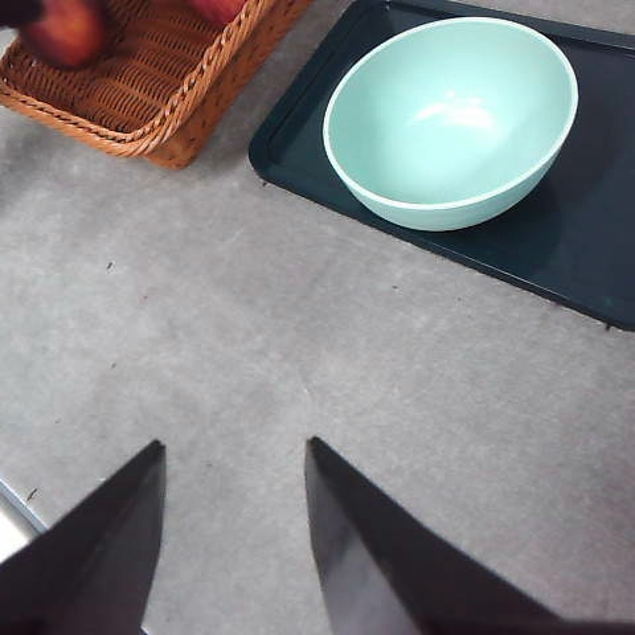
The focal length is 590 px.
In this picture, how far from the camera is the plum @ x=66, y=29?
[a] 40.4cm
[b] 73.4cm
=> [a] 40.4cm
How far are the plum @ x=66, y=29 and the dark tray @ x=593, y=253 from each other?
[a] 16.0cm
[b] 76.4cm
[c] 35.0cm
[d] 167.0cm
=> [c] 35.0cm
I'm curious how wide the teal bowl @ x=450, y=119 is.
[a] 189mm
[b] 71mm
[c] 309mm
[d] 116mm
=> [d] 116mm
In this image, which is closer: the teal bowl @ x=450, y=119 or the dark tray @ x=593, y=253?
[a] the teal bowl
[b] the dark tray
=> [b] the dark tray
